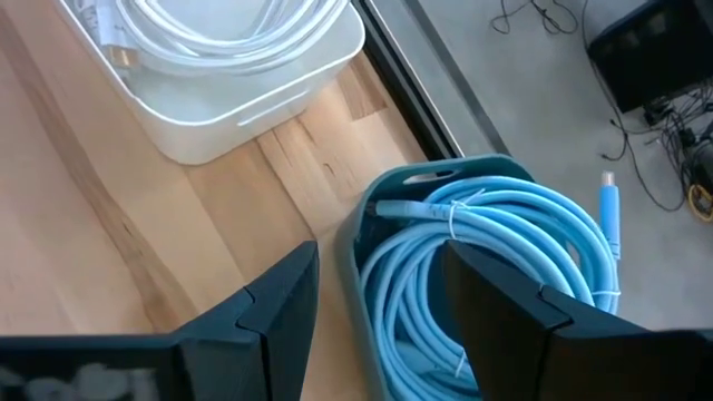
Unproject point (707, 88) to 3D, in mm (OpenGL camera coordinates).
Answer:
(2215, 689, -2253)

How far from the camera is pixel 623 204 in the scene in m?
1.872

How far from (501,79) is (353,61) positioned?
1.635 meters

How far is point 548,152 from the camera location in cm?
173.5

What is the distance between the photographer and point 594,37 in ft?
6.976

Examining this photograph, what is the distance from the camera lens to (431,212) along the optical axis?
0.708ft

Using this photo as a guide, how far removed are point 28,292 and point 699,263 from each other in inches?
110.08

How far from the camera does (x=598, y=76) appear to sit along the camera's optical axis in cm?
208.5

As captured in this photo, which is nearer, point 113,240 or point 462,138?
point 113,240

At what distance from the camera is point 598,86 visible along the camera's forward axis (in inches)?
80.94

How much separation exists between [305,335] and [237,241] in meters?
0.167

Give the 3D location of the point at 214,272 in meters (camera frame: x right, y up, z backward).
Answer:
(-0.089, -0.047, -0.229)

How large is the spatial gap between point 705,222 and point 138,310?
2955mm

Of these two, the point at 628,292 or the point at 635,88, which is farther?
the point at 635,88

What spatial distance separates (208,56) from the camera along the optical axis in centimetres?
19.3

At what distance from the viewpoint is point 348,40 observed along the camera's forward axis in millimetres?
224

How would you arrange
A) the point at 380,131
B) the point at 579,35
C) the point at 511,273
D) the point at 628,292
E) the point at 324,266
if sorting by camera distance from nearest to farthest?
the point at 511,273 < the point at 324,266 < the point at 380,131 < the point at 628,292 < the point at 579,35
